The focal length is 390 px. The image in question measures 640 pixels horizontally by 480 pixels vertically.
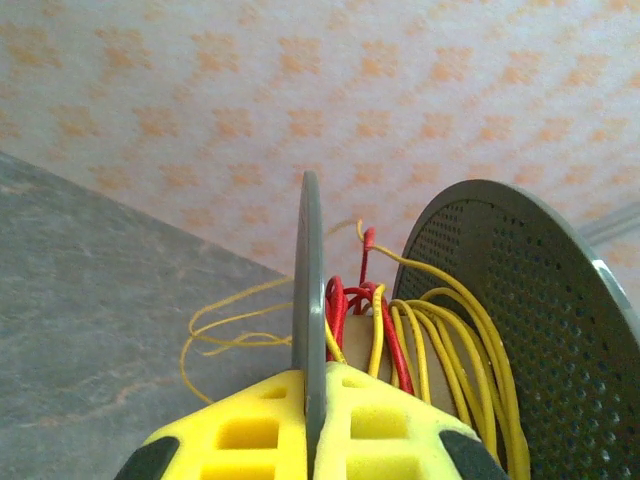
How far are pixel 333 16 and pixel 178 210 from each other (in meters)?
0.371

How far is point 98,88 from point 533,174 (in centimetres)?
66.0

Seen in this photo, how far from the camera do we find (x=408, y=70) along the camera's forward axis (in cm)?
48.0

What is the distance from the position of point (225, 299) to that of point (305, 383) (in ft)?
1.967

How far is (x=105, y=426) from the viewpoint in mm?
435

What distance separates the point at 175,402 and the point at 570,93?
67.4cm

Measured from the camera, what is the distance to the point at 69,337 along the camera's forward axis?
45.2 centimetres

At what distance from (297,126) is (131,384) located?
1.279 ft

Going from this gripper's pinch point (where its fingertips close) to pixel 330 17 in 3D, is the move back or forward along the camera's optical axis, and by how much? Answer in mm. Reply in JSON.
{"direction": "forward", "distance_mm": 325}

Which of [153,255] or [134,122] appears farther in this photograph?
[153,255]

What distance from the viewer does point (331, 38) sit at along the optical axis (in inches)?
17.25

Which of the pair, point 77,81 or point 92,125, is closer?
point 77,81

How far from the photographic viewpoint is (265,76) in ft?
1.526

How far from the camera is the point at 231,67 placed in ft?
1.483

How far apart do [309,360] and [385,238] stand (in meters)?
0.709

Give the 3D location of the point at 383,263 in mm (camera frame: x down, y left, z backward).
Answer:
(48, -146, -842)

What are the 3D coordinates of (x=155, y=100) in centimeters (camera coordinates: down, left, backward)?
(-17.0, 19.3, -47.3)

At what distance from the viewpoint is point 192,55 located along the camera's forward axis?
43.5cm

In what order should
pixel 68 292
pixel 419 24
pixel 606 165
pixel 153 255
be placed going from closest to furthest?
pixel 419 24 < pixel 68 292 < pixel 153 255 < pixel 606 165

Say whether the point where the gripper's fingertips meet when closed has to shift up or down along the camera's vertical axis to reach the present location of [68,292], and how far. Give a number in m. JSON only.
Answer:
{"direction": "down", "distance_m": 0.028}

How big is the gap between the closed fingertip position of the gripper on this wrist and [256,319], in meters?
0.613

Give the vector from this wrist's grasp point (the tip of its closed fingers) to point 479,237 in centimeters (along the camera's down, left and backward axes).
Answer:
(-3.6, -6.8, -7.1)

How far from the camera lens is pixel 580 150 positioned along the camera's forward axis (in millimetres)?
628

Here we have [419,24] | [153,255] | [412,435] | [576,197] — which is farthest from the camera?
[576,197]

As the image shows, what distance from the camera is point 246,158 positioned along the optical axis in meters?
0.563

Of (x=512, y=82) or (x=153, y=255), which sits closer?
(x=512, y=82)

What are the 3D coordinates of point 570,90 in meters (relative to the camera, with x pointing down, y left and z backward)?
(-0.206, -0.349, -0.532)
